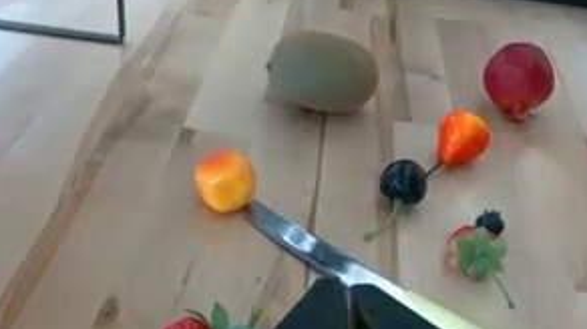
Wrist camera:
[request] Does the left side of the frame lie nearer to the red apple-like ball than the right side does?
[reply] no
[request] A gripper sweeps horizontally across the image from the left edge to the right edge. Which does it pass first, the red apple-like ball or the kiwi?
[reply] the kiwi
